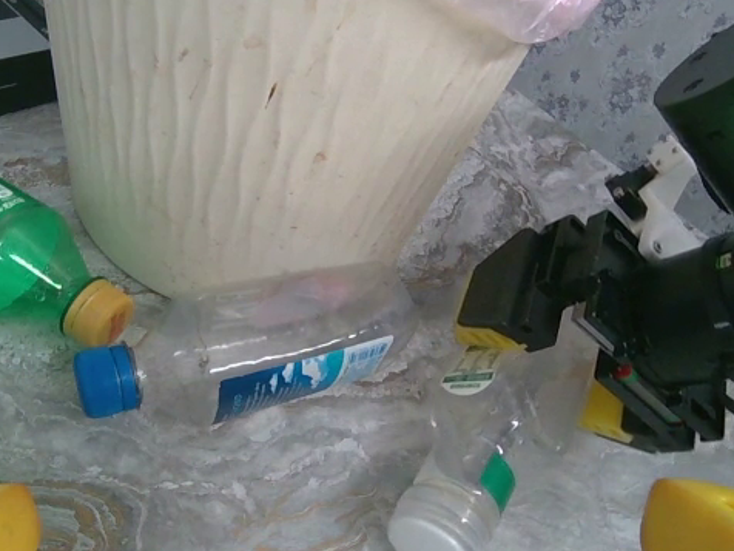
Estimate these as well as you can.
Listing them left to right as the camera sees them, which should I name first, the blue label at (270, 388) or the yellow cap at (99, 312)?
the yellow cap
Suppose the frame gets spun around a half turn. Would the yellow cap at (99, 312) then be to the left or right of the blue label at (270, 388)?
right
